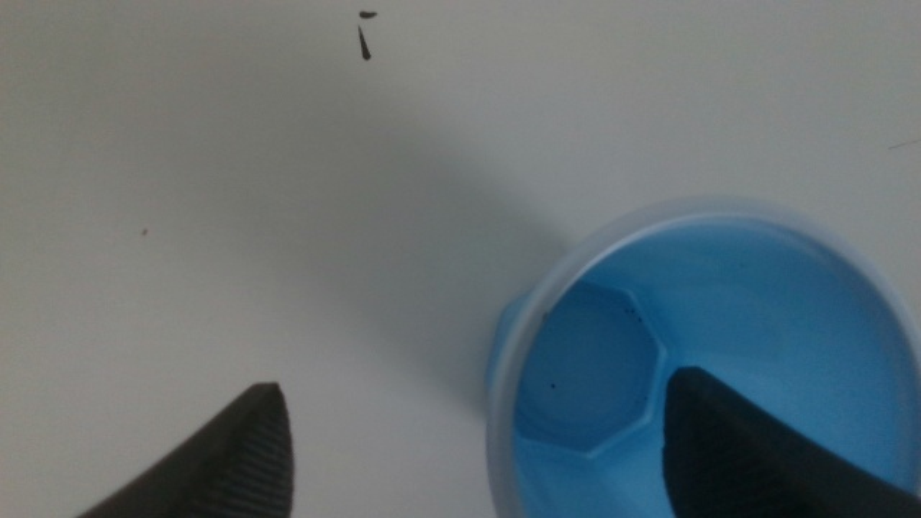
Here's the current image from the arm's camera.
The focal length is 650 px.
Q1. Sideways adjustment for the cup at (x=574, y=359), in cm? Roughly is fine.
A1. For the cup at (x=574, y=359): 3 cm right.

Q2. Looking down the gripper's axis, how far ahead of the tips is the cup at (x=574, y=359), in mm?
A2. Approximately 57 mm.

